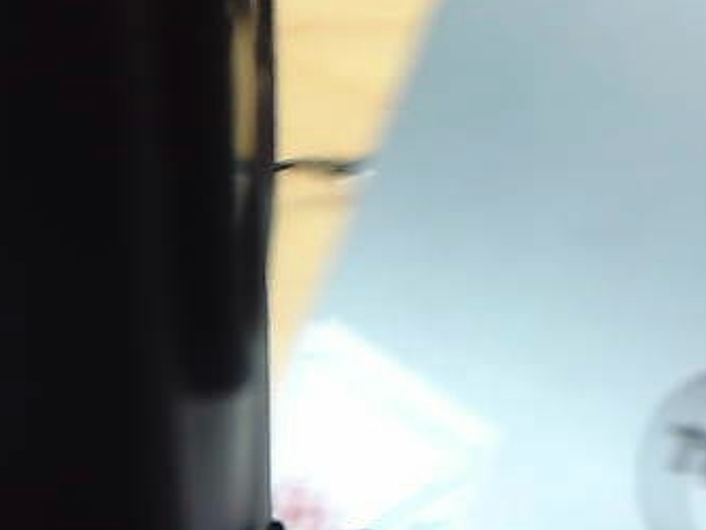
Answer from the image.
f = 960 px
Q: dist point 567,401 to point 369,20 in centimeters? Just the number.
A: 20.2
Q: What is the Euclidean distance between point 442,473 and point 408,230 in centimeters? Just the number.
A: 7.1
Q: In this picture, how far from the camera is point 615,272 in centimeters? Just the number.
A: 21.5
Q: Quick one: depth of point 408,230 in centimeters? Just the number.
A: 27.9
